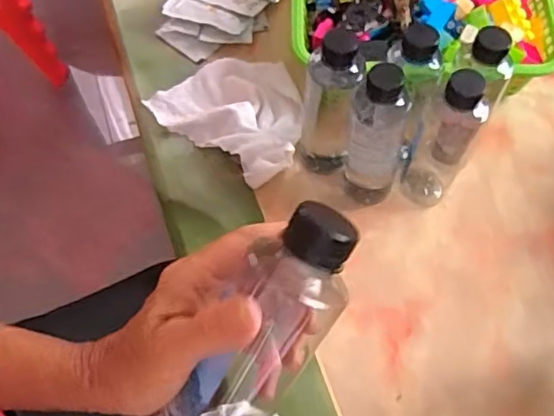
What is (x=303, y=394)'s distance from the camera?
1.797ft

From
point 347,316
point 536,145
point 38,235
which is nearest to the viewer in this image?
point 347,316

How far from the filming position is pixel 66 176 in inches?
51.61

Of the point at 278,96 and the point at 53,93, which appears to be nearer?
the point at 278,96

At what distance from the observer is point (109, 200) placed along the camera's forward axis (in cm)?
128.8

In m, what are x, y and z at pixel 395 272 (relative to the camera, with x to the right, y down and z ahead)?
(0.120, 0.065, 0.601)

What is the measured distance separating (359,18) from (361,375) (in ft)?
1.23

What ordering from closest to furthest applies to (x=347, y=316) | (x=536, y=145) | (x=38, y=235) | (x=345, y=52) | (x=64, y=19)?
(x=345, y=52) < (x=347, y=316) < (x=536, y=145) < (x=38, y=235) < (x=64, y=19)

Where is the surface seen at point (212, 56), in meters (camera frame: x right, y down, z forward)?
(-0.079, -0.185, 0.739)

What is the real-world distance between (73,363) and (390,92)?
329 millimetres

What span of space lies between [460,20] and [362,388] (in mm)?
414

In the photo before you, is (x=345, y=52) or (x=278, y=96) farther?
(x=278, y=96)

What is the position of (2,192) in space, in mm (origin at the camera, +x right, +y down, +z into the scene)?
(-600, -33, 1317)

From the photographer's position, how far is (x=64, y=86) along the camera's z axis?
4.399ft

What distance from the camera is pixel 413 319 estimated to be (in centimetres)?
58.0

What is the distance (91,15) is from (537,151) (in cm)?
137.4

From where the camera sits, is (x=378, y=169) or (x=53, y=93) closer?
(x=378, y=169)

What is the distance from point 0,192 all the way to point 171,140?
79.6 centimetres

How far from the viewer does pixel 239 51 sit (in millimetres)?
747

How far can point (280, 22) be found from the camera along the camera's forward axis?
30.43 inches

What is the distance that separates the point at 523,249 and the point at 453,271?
0.08 m

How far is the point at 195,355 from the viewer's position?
0.897ft

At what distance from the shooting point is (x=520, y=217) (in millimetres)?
638
